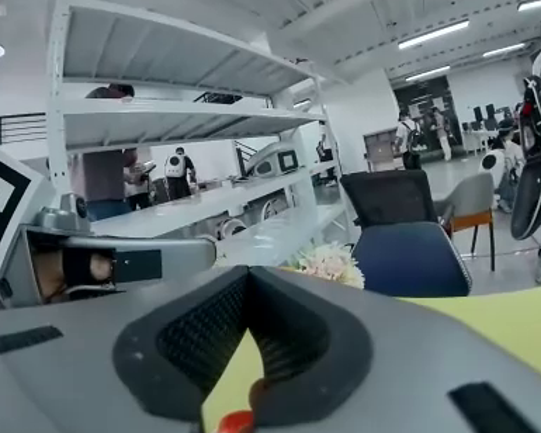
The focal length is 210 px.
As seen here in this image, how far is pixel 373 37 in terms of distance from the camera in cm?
267.9

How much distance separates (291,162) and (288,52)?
2.347 metres

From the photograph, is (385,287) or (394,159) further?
(394,159)

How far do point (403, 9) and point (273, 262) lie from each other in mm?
3741

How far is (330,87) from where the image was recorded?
15.515 feet

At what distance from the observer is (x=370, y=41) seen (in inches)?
110.99

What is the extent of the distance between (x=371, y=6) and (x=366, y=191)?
2788 millimetres

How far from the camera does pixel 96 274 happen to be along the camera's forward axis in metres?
0.109

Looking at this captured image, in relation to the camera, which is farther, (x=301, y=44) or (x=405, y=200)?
(x=301, y=44)

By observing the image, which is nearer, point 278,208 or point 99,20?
point 99,20

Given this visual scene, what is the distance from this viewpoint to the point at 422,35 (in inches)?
81.18

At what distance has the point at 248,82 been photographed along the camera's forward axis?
1522 mm

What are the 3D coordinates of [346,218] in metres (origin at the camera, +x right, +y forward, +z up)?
(0.713, 1.994, -0.036)

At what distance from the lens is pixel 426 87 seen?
409.0cm

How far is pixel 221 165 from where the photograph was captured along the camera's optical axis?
437.4 centimetres

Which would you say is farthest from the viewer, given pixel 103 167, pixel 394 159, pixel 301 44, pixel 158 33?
pixel 394 159

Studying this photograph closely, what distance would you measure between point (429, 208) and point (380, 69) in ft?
16.001

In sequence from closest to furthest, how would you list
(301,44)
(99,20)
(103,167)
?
(99,20)
(103,167)
(301,44)

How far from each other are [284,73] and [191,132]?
958mm

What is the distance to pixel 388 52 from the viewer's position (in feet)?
10.680

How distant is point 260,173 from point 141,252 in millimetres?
1402

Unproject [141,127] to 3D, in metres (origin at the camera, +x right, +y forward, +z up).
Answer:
(-0.595, 0.803, 0.386)

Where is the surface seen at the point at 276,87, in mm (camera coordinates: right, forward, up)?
(76, 1802, 1232)
